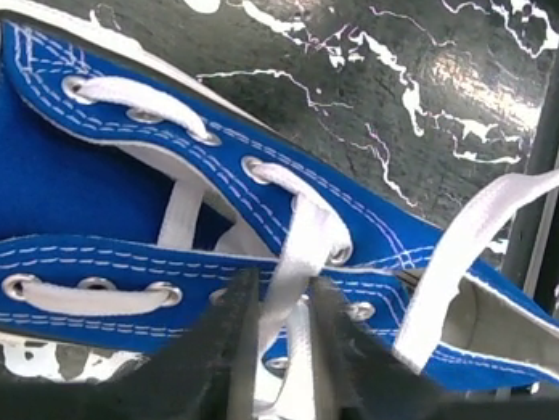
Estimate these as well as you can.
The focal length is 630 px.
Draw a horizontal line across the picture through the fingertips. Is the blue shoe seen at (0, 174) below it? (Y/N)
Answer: N
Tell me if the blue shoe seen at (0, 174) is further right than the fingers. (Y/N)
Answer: N
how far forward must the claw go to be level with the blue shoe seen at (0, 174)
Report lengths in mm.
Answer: 17
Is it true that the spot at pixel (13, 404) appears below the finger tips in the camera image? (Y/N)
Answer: Y
